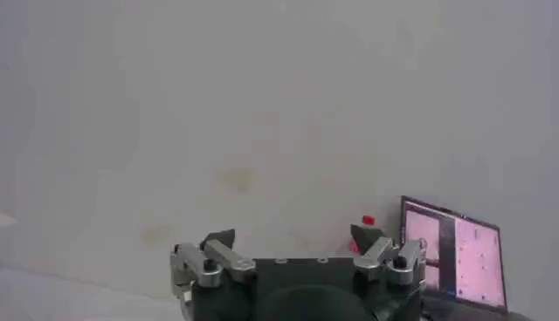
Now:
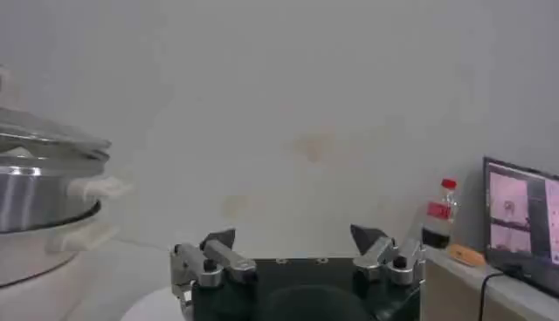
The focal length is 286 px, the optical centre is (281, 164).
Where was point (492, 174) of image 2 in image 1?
[408, 212]
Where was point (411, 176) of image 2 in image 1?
[336, 211]
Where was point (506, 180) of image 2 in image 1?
[420, 218]
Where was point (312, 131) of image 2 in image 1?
[240, 164]
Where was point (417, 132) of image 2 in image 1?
[343, 169]
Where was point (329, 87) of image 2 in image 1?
[259, 122]
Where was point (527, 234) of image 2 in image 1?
[437, 269]
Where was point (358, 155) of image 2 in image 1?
[285, 189]
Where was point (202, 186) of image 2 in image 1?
[122, 214]
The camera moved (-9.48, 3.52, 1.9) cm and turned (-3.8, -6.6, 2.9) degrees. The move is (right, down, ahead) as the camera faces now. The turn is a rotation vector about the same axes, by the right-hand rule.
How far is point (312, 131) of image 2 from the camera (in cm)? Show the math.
In image 1: (240, 164)
Lens distortion: small
Without the rotation = (240, 164) rotated by (3.8, 6.6, -2.9) degrees = (273, 146)
Parallax in x = 273 − 312 = -39 px
Pixels from centre = 273 − 281 = -8 px
Depth = (focal length × move right − pixels from centre × move ahead) ÷ parallax = (286 × (-9.48) − (-8) × 1.9) ÷ (-39) = (-2711.28 − (-15.2)) ÷ (-39) = -2696.08 ÷ (-39) = 69.1 cm
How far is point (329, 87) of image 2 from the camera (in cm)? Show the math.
In image 1: (259, 122)
Lens distortion: small
Without the rotation = (259, 122) rotated by (3.8, 6.6, -2.9) degrees = (289, 103)
Parallax in x = 289 − 329 = -40 px
Pixels from centre = 289 − 281 = 8 px
Depth = (focal length × move right − pixels from centre × move ahead) ÷ parallax = (286 × (-9.48) − 8 × 1.9) ÷ (-40) = (-2711.28 − 15.2) ÷ (-40) = -2726.48 ÷ (-40) = 68.2 cm
